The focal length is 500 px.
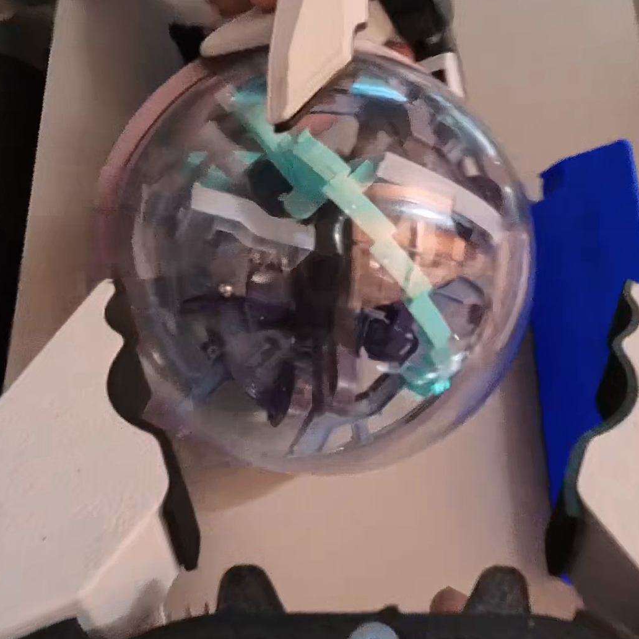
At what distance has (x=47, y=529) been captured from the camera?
70mm

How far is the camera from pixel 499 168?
14.2cm

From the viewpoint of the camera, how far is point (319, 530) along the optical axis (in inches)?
10.14

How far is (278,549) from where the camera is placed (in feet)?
0.812

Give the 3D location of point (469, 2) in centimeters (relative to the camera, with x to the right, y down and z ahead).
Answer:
(13.4, -27.7, 41.3)

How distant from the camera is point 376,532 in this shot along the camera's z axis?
0.886 feet

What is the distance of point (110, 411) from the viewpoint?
0.087 meters

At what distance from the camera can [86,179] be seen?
248 millimetres

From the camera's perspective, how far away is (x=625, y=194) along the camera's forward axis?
284 mm

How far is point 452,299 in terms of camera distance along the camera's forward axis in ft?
0.431
